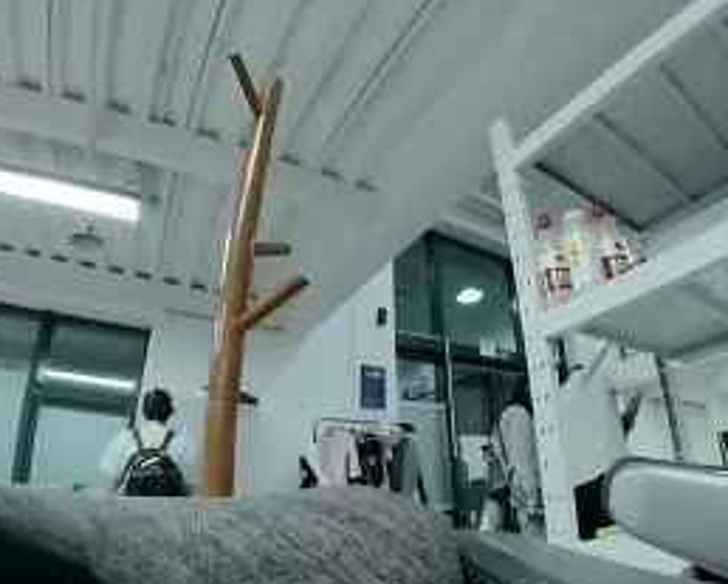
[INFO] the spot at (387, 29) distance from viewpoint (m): 1.73
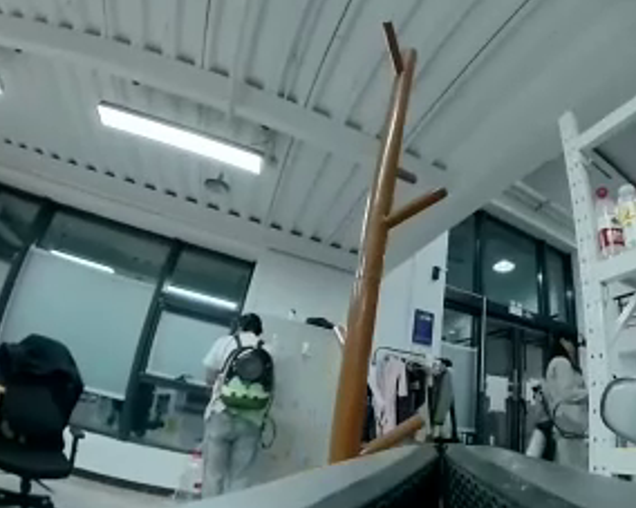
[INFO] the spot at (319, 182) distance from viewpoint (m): 3.06
